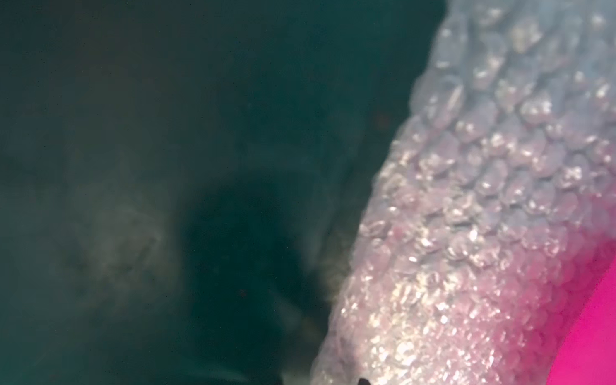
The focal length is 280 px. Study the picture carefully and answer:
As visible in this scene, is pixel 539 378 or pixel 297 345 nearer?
pixel 297 345

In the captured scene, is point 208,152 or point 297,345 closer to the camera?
point 208,152

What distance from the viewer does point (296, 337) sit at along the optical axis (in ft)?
0.268

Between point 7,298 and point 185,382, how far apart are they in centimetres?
4.6

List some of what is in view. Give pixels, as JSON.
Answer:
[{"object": "bubble wrap", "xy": [489, 173]}]

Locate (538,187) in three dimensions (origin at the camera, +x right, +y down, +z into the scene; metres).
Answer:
(0.068, -0.001, 0.078)

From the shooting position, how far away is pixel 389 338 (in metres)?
0.087

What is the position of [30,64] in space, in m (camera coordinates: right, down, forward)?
(-0.049, -0.021, 0.054)

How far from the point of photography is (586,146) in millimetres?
75

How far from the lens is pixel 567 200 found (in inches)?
3.19

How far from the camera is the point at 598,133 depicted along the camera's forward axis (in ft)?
0.245

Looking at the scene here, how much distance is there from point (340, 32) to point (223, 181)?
0.127 ft

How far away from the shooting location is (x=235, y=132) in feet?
0.204

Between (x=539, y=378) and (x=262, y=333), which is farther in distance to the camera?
(x=539, y=378)

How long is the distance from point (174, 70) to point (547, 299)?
0.131 meters

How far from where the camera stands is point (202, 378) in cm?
8.0

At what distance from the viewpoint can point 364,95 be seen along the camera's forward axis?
64 mm

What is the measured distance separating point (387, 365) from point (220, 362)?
0.180 feet
